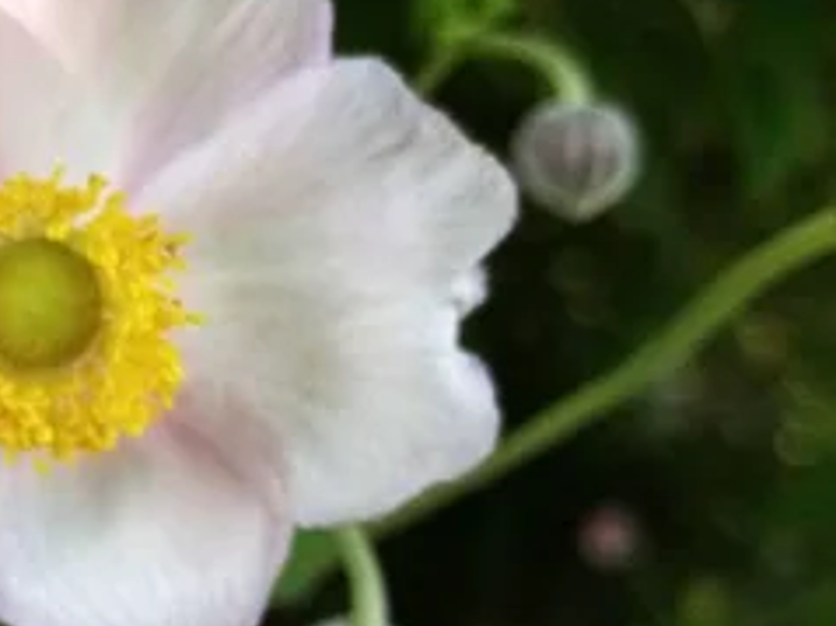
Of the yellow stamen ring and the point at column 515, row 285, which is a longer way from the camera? the point at column 515, row 285
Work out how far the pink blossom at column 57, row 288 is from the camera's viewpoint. approximately 28.0 centimeters
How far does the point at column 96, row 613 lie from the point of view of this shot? approximately 26.7 centimeters
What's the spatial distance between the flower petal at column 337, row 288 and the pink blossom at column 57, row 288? approximately 2.3 centimeters
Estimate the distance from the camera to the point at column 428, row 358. approximately 26.1 centimeters
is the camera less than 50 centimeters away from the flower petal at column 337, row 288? yes
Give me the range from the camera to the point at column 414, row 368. approximately 26.1 centimeters
